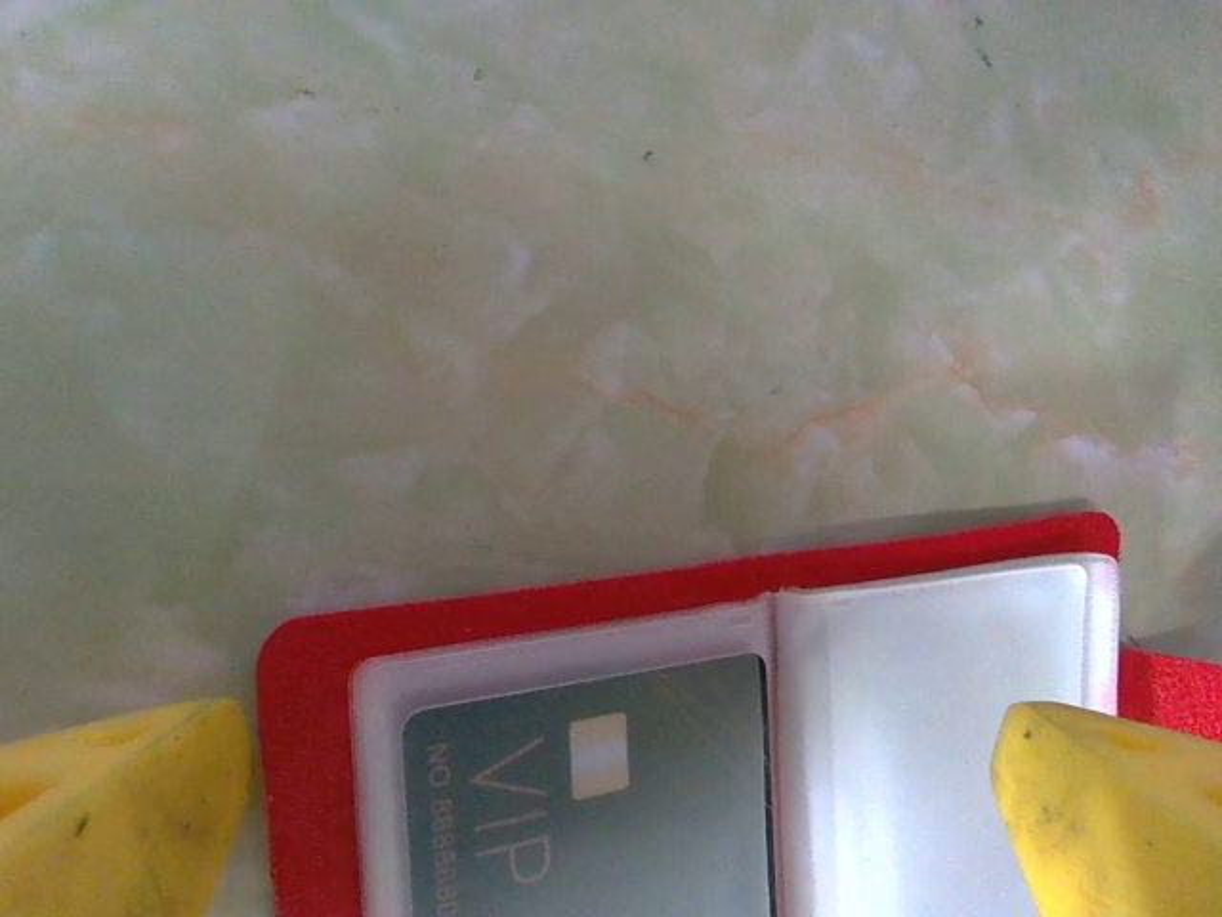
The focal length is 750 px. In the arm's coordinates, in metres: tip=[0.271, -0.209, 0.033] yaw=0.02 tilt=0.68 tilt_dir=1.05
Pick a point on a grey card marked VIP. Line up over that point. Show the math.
Grey card marked VIP: pixel (592, 803)
Spot straight below the gripper: (578, 667)
Error right in the image ≈ 0.003 m
Error up in the image ≈ -0.020 m
Image right, in the arm's axes = (cos(yaw), sin(yaw)) = (cos(0.02), sin(0.02)) = (1.000, 0.020)
Image up, in the arm's axes = (-sin(yaw), cos(yaw)) = (-0.020, 1.000)
Move = error right * image right + error up * image up = 0.003 * (1.000, 0.020) + (-0.020) * (-0.020, 1.000) = (0.003, -0.020) m
Goal = tip + move = (0.271, -0.209) + (0.003, -0.020) = (0.274, -0.229) m
Distance to move = sqrt(0.003^2 + (-0.020)^2) = 0.02022 m
Lined up to begin with (within 0.02 m)? 0.02022 >= 0.02, so no
